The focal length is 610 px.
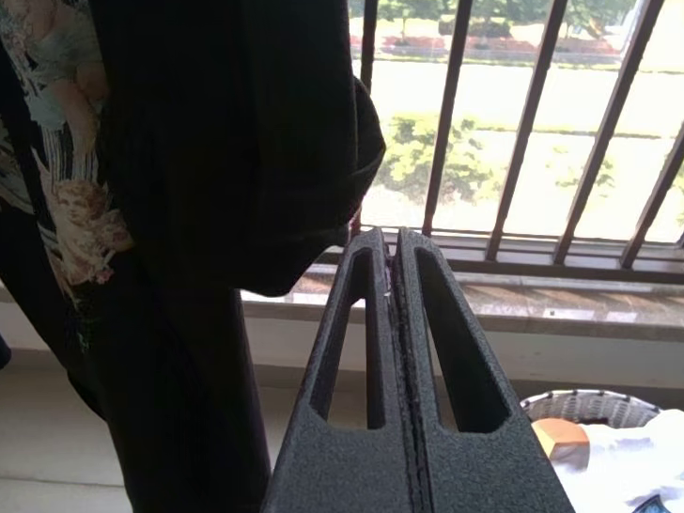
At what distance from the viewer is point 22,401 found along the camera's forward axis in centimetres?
133.5

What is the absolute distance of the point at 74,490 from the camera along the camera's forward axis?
119.6cm

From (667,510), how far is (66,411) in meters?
1.156

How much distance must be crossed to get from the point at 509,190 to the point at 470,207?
0.321ft

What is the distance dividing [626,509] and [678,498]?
89 millimetres

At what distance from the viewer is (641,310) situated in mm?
1168

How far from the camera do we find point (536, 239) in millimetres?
1217

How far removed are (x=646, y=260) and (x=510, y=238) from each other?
262mm

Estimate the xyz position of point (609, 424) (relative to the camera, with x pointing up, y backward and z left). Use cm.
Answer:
(-26.2, -94.9, -41.6)

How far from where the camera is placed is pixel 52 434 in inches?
50.34

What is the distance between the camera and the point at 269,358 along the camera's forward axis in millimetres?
1321

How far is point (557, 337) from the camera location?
1.193m

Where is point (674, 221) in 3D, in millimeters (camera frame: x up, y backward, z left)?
(67, -1190, -642)

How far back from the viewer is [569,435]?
0.885 meters

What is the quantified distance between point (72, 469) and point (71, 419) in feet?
0.396

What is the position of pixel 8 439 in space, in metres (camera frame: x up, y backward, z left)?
(-0.388, -1.270, 0.706)

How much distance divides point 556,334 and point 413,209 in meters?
0.364

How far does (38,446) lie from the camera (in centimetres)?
125.7
